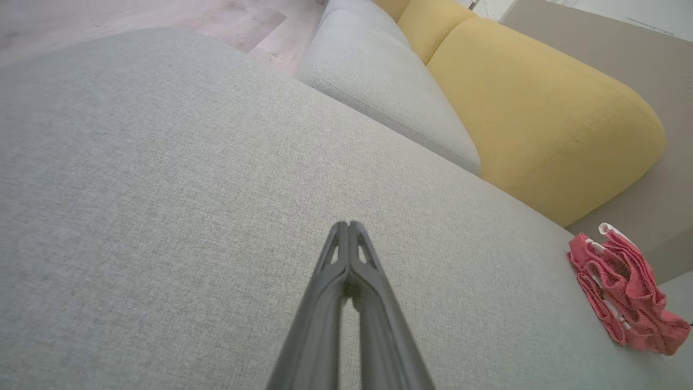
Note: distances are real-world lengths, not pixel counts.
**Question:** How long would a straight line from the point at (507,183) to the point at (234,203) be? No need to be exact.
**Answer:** Approximately 76 cm

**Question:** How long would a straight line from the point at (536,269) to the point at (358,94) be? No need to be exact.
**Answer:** Approximately 49 cm

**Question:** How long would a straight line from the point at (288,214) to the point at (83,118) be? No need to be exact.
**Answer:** Approximately 17 cm

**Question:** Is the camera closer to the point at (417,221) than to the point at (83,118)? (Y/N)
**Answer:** N

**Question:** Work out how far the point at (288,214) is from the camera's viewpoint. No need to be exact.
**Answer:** Approximately 22 cm

